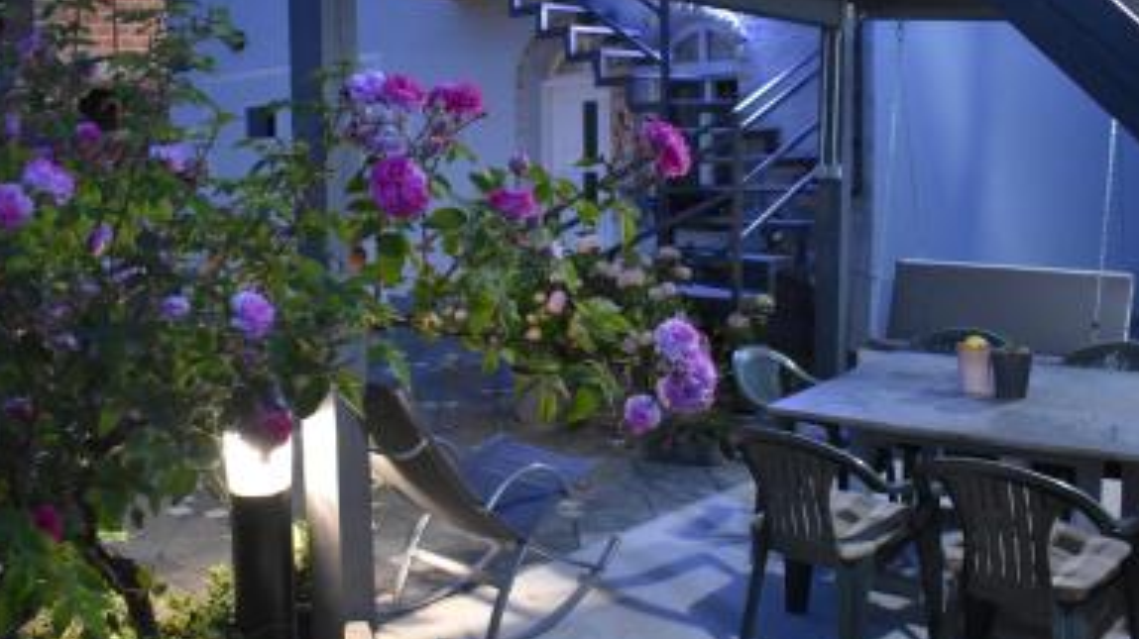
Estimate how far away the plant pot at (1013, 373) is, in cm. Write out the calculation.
Endpoints: (1011, 347), (1011, 400)
Real size ≈ 19.7 cm
Size in the image = 400 - 347 = 53 px
Focal length ≈ 1270 px
Depth = focal length × real size / size in the image = 1270 × 19.7 / 53 = 472.1 cm
